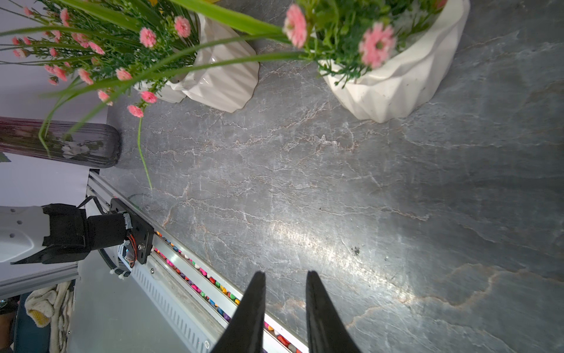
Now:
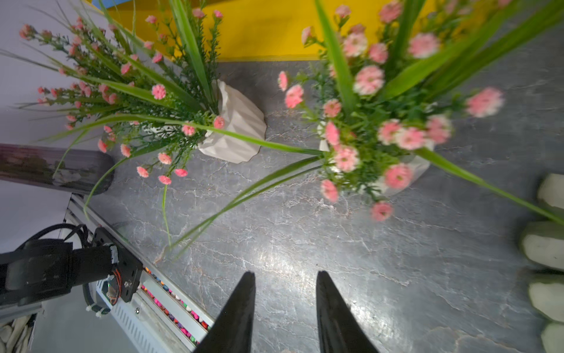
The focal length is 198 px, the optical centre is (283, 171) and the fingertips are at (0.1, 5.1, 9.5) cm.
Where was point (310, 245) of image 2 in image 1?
[311, 188]
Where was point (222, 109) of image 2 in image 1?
[201, 37]
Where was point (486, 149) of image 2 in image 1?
[541, 31]
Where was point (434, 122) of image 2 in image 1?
out of view
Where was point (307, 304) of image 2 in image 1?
[310, 251]
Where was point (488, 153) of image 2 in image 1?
[544, 36]
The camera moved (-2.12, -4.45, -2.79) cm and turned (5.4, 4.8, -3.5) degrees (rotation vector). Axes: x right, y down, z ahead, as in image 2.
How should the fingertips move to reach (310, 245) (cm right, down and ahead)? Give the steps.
Same point in image 1: (311, 188)
Lens distortion: small, but non-square pixels can throw off triangulation
Estimated depth ≈ 24.0 cm
Right of the camera ≈ 3.2 cm
Down from the camera ≈ 8.3 cm
From the fingertips = (right, down, depth) - fingertips = (3.2, 8.3, 24.0) - (0.1, 5.1, 9.5) = (3.1, 3.2, 14.5) cm
Between the fingers? no
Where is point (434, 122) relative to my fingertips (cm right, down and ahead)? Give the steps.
Same point in image 1: out of view, so can't triangulate
Estimated depth ≈ 7.8 cm
Right of the camera = (x - centre x) × depth / focal length = (434 - 283) × 7.8 / 198 = 5.9 cm
Down from the camera = (y - centre y) × depth / focal length = (122 - 171) × 7.8 / 198 = -1.9 cm
From the fingertips = (right, down, depth) - fingertips = (5.9, -1.9, 7.8) - (0.1, 5.1, 9.5) = (5.8, -7.0, -1.7) cm
Between the fingers? no
